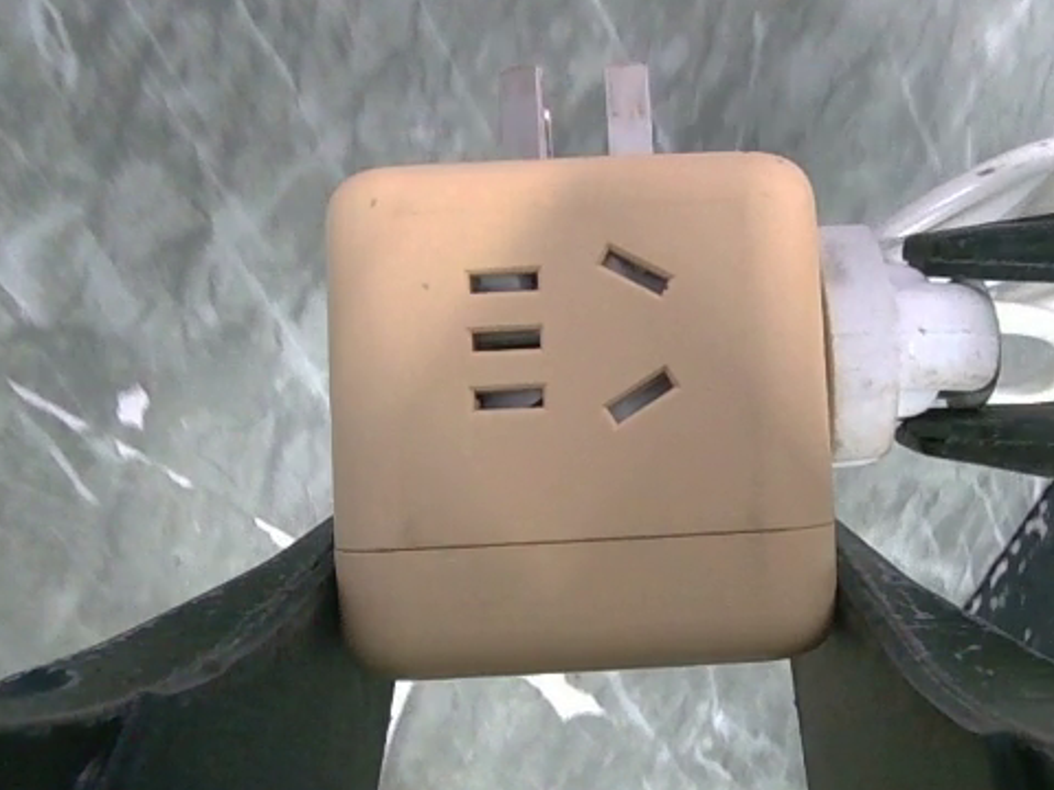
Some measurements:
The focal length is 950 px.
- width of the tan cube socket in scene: 5.4 centimeters
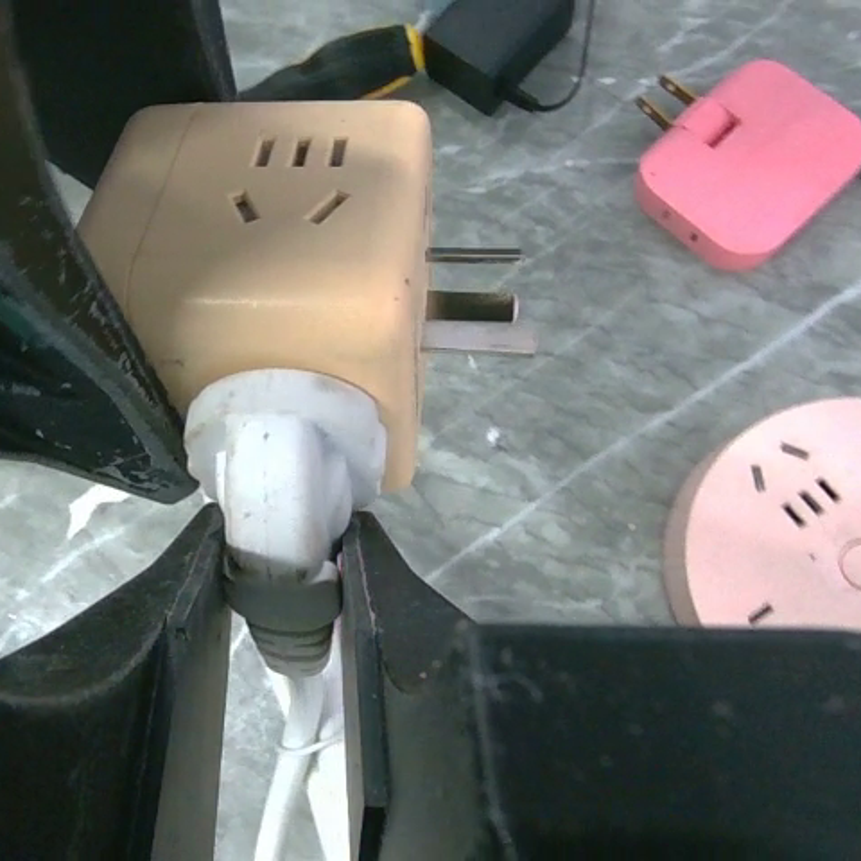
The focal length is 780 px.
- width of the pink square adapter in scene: 6.7 centimeters
